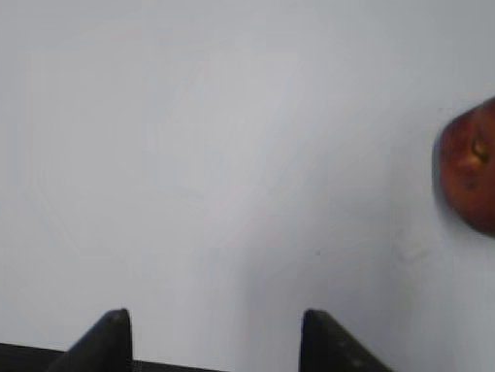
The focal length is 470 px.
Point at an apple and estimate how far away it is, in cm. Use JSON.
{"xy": [480, 165], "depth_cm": 23.0}
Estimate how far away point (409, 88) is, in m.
0.281
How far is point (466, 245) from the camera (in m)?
0.279
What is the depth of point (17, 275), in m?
0.345
